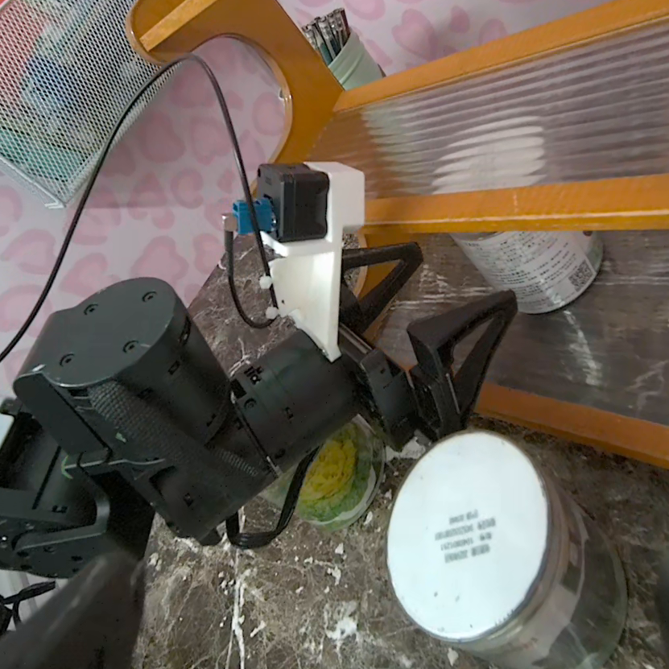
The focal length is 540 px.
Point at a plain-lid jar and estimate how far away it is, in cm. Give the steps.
Position in the image: (505, 567)
Endpoints: (440, 639), (569, 497)
Span in pixels = sqrt((569 - 440)^2 + (639 - 497)^2) = 192 px
Physical span: about 7.9 cm
Depth = focal length * physical span / span in pixels = 540 * 7.9 / 192 = 22.2 cm
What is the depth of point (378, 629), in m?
0.354
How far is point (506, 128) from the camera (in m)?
0.303
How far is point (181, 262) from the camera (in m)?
0.866
